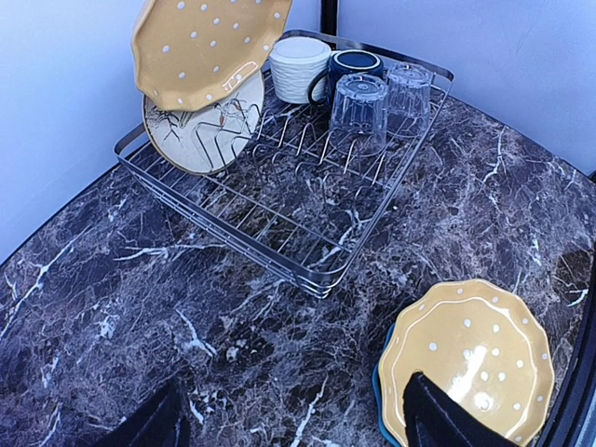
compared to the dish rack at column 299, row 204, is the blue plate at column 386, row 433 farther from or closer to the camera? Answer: closer
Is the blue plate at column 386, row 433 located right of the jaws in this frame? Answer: Yes.
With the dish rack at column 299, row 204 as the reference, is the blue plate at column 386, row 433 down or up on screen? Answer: down
